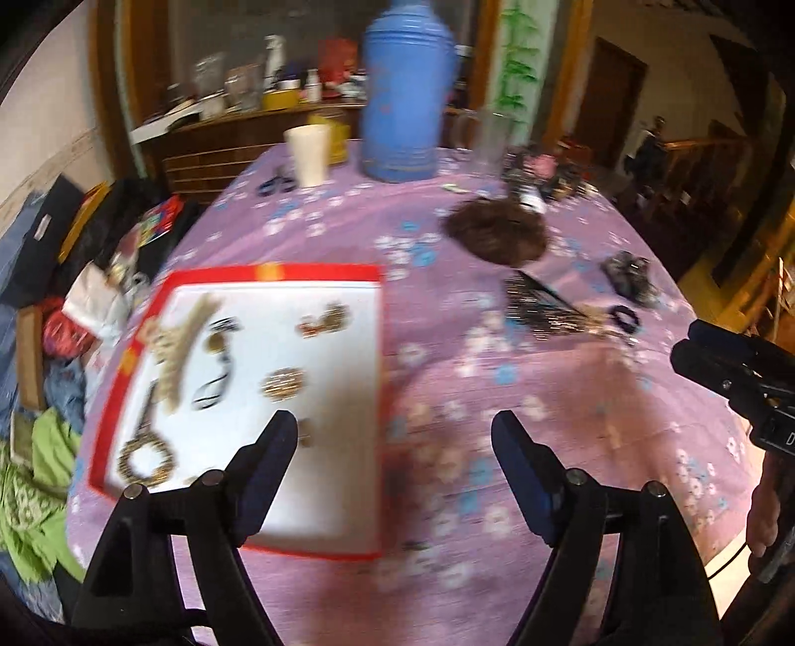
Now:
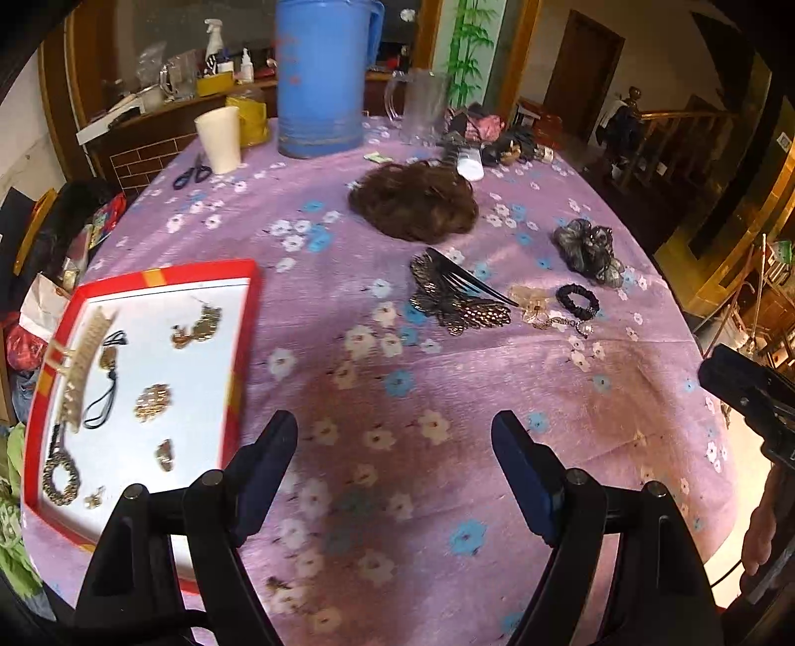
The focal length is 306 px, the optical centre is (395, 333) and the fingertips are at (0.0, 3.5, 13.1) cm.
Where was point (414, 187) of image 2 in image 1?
[504, 220]
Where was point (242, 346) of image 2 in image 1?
[385, 337]
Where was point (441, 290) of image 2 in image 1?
[533, 304]
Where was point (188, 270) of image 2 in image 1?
[308, 269]
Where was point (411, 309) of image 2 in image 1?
[507, 318]
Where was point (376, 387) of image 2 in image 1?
[492, 376]
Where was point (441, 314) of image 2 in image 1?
[533, 323]
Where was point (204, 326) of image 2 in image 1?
[333, 320]
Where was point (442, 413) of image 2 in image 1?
[539, 397]
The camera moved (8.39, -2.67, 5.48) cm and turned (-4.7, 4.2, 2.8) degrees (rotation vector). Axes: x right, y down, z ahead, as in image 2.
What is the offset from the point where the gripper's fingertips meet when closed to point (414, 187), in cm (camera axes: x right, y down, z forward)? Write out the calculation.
Same point in image 1: (504, 220)
Lens distortion: too large to triangulate
Depth by eye ≈ 28.4 cm
Right of the camera ≈ 1.9 cm
Down from the camera ≈ -14.7 cm
From the fingertips = (right, down, depth) − fingertips = (1.9, -14.7, 28.4) − (0.0, 3.5, 13.1) = (1.9, -18.2, 15.3) cm
Is that point where the fingertips would close? no
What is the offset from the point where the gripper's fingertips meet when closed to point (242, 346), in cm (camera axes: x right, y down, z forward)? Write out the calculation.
Same point in image 1: (385, 337)
Lens distortion: too large to triangulate
Depth by eye ≈ 20.7 cm
Right of the camera ≈ -11.4 cm
Down from the camera ≈ 1.0 cm
From the fingertips = (right, down, depth) − fingertips = (-11.4, 1.0, 20.7) − (0.0, 3.5, 13.1) = (-11.4, -2.5, 7.6) cm
Is that point where the fingertips would close? no
